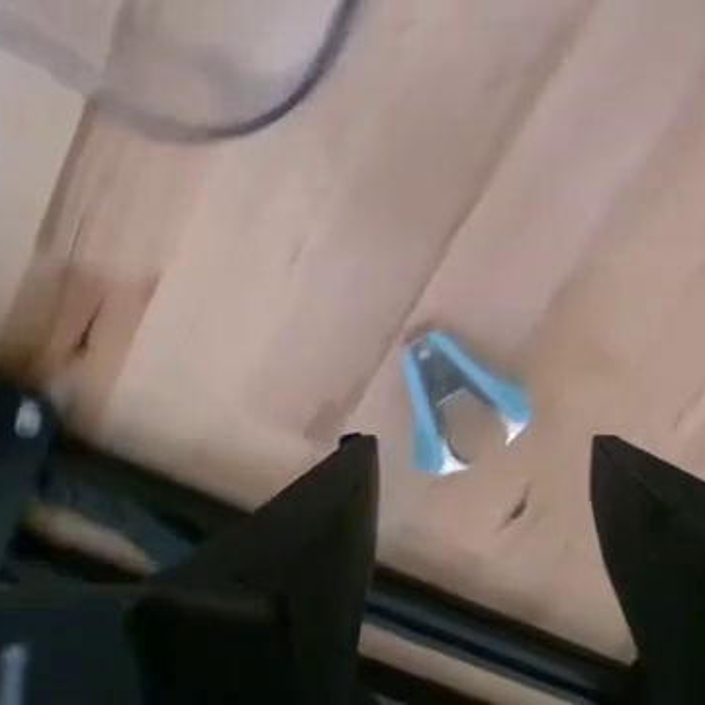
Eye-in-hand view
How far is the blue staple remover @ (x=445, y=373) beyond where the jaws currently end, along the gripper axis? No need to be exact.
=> approx. 14 centimeters
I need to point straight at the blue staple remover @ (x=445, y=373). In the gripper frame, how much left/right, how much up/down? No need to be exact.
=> left 1 centimeter / down 4 centimeters
